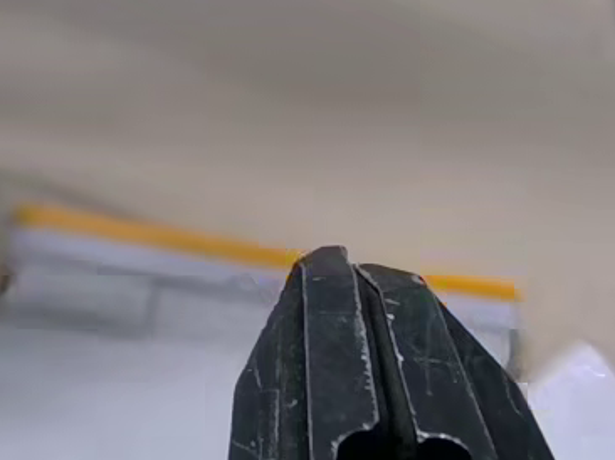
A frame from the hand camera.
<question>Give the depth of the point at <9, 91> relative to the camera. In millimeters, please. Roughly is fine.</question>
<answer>around 304 mm</answer>
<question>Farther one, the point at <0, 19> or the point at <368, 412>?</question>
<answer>the point at <0, 19></answer>
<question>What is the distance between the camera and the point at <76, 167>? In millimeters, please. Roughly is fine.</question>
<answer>around 275 mm</answer>
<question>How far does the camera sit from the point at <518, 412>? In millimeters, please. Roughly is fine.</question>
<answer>around 65 mm</answer>
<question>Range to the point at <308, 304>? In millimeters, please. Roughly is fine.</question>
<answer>around 75 mm</answer>
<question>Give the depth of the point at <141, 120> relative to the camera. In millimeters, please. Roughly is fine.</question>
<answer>around 302 mm</answer>
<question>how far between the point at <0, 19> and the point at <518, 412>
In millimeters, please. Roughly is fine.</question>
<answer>around 360 mm</answer>
